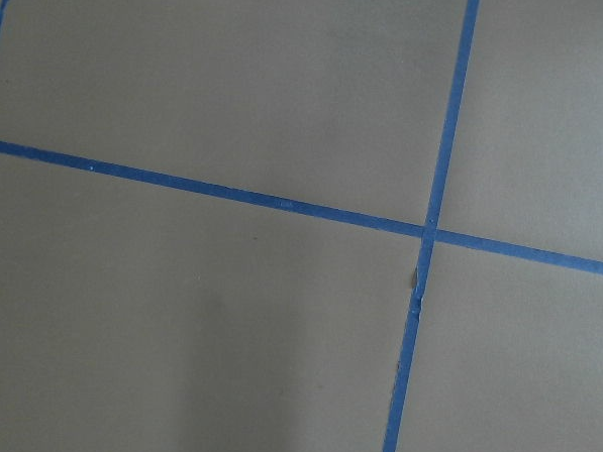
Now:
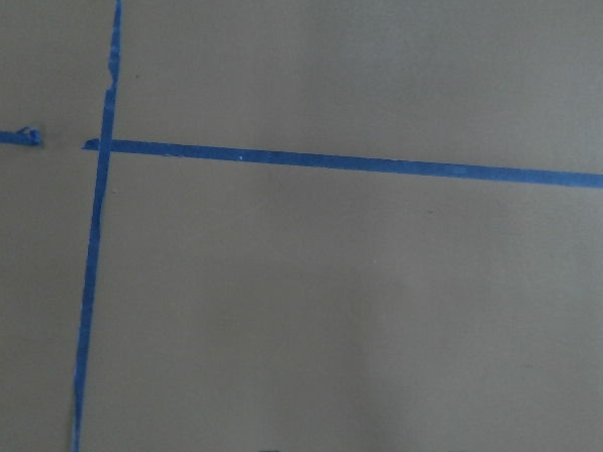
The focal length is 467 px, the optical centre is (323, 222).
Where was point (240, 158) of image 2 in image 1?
[91, 169]
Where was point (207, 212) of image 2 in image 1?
[52, 214]
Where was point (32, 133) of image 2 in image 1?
out of view
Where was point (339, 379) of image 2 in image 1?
[152, 383]
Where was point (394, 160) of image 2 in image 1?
[229, 188]
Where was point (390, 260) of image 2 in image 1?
[213, 278]
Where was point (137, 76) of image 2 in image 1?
[7, 80]
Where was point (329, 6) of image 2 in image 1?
[192, 43]
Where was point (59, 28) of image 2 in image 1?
out of view
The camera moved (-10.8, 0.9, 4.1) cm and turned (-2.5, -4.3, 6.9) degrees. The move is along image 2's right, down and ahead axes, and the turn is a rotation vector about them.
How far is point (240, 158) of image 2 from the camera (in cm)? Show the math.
In image 1: (91, 169)
Lens distortion: small
Without the rotation = (91, 169) rotated by (2.5, 4.3, -6.9) degrees = (127, 176)
Disparity in x = 127 - 240 = -113 px
Pixels from centre = 127 - 323 = -196 px
Depth = (focal length * move right - pixels from centre * move ahead) / disparity = (467 * (-10.8) - (-196) * 4.1) / (-113) = (-5043.6 - (-803.6)) / (-113) = -4240 / (-113) = 37.5 cm
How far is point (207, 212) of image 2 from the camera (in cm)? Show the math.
In image 1: (52, 214)
Lens distortion: small
Without the rotation = (52, 214) rotated by (2.5, 4.3, -6.9) degrees = (97, 224)
Disparity in x = 97 - 207 = -110 px
Pixels from centre = 97 - 323 = -226 px
Depth = (focal length * move right - pixels from centre * move ahead) / disparity = (467 * (-10.8) - (-226) * 4.1) / (-110) = (-5043.6 - (-926.6)) / (-110) = -4117 / (-110) = 37.4 cm
